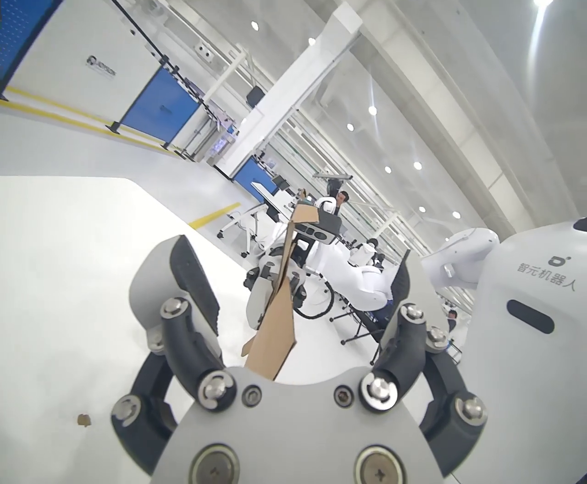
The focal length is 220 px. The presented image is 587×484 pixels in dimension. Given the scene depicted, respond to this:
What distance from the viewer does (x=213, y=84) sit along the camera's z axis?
5147 millimetres

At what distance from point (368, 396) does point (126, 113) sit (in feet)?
12.341

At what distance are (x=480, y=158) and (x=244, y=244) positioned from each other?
195.81 inches

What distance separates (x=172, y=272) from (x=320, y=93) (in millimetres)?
6674

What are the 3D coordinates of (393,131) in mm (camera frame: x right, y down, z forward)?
(2266, -2678, 5215)

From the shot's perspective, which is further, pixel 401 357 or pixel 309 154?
pixel 309 154

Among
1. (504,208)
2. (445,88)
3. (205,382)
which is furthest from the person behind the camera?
(504,208)

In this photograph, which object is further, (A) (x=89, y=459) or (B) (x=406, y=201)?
(B) (x=406, y=201)

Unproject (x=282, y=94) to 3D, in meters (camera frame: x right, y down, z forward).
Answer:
(-0.358, -3.168, 4.599)

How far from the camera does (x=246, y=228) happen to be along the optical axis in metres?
3.189

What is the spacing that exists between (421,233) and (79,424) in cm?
758.9

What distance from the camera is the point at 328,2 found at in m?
3.817

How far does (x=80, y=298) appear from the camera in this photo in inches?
10.88

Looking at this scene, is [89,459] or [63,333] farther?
[63,333]

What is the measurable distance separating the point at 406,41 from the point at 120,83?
4.600m

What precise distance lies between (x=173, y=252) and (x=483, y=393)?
45.2cm

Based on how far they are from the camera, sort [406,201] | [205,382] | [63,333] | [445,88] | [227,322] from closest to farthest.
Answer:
[205,382] < [63,333] < [227,322] < [445,88] < [406,201]

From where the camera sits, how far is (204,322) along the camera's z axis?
83 mm

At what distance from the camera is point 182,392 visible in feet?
0.922

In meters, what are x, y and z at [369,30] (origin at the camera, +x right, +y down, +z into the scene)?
(1.225, -3.732, 3.624)

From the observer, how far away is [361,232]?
6.826 meters

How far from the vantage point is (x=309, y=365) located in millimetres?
1971

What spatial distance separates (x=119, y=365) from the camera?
251mm
